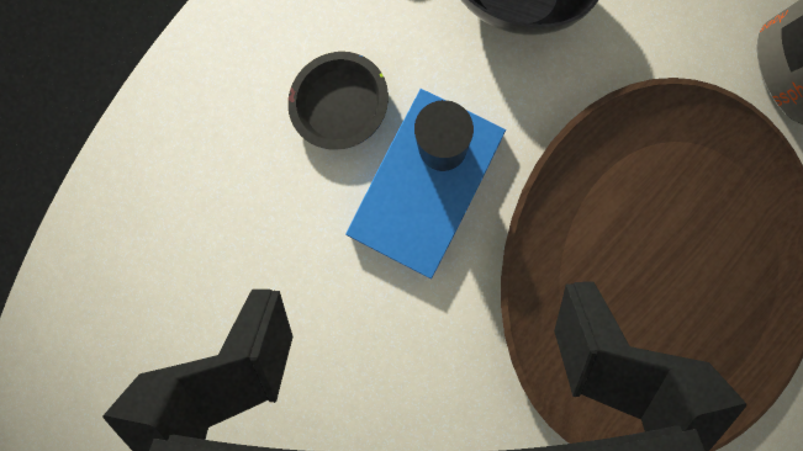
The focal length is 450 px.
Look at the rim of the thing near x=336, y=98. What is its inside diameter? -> 4.2 centimeters
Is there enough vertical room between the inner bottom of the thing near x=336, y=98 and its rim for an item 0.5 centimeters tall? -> Yes
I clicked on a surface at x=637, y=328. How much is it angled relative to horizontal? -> 0 degrees
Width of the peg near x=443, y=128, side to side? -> 2.3 centimeters
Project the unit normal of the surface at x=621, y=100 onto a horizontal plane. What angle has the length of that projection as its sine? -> 37 degrees
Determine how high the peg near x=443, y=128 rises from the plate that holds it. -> 4.0 centimeters
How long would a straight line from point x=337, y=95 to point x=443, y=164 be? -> 7.4 centimeters
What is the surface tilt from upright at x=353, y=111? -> 90 degrees
